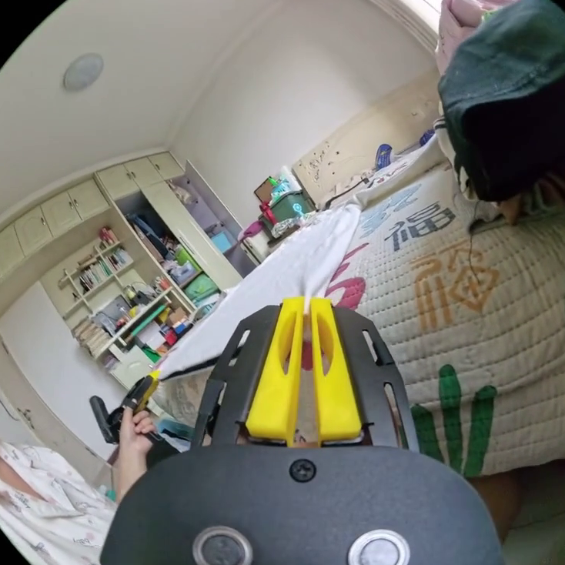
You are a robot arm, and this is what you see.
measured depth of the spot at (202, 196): 7.39 m
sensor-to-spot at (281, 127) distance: 5.30 m
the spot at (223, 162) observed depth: 6.49 m
